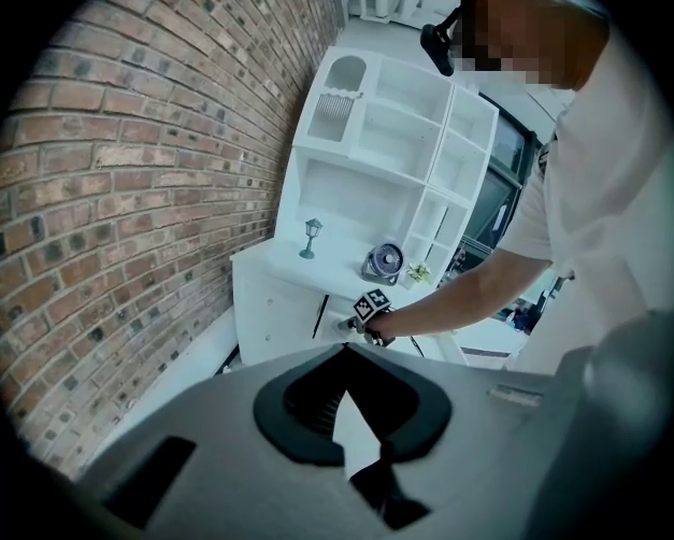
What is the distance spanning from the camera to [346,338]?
597 mm

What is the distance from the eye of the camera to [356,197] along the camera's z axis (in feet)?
3.318

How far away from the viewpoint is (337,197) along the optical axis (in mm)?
1028

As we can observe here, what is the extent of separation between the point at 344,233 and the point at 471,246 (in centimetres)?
133.0

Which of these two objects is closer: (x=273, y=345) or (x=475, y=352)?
(x=273, y=345)

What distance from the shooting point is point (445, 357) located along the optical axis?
55.8 centimetres

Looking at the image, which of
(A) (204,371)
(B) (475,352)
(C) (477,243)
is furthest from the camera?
(B) (475,352)

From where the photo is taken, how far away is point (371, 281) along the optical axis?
0.739 meters

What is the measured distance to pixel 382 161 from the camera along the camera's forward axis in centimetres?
85.3

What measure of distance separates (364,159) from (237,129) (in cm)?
57.7

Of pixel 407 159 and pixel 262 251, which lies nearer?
pixel 262 251

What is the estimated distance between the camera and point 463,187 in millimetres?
751

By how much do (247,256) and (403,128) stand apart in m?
1.067

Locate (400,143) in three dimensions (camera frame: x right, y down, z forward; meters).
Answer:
(0.382, -0.763, 0.789)

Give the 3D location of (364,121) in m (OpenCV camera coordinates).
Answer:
(0.166, -0.895, 0.755)

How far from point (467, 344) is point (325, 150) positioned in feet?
7.253

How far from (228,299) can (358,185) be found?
41.83 inches

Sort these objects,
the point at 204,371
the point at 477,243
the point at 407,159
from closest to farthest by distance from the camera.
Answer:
the point at 204,371, the point at 407,159, the point at 477,243

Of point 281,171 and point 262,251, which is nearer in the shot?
point 262,251

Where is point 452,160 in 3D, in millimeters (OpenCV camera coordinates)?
(742, -704, 790)

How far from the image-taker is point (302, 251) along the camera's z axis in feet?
2.557

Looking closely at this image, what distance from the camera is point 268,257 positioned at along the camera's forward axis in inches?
26.33

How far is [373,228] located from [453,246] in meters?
0.519
